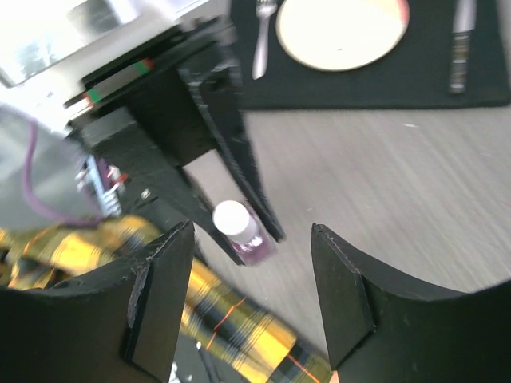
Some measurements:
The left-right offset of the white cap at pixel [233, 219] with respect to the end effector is 0.8 cm to the left.
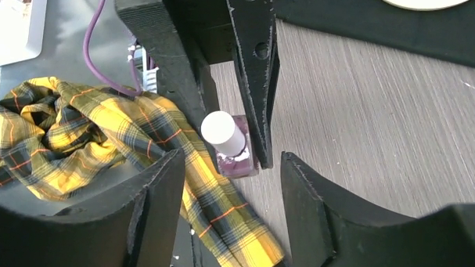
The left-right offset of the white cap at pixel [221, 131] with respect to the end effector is 0.4 cm to the left.
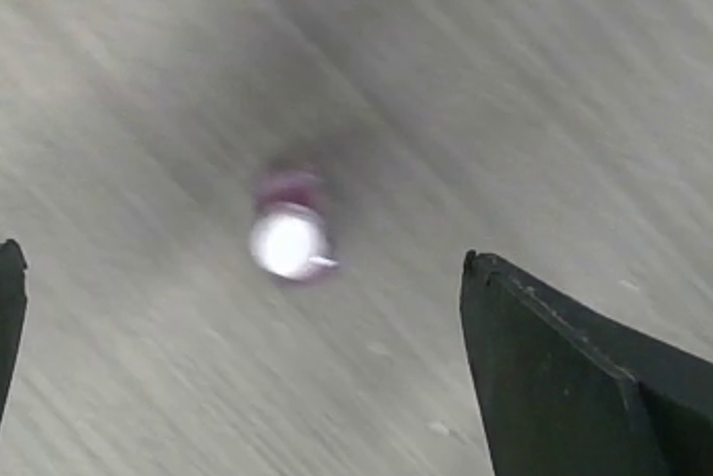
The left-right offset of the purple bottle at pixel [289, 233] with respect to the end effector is 1.1 cm to the right.
